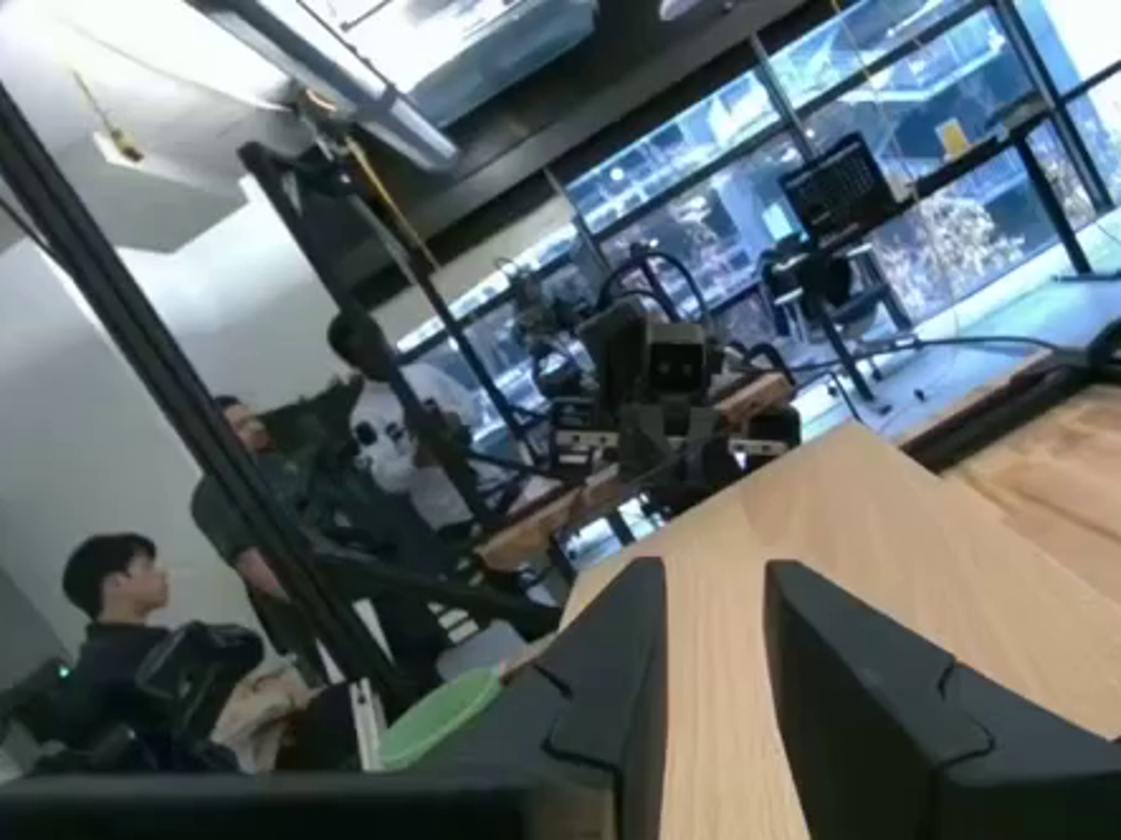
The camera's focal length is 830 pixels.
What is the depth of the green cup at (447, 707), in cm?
50.7
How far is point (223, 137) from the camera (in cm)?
363.2
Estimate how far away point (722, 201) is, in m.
4.223
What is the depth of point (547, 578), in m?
1.915
